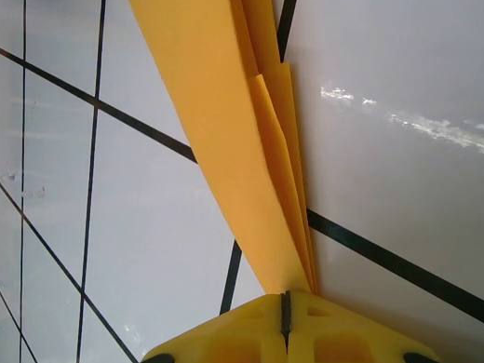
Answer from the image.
The along-axis distance from the fingertips to the orange-yellow paper sheet at (215,49) works out to 1.2 inches.
For alignment with the orange-yellow paper sheet at (215,49), the direction of travel is left.
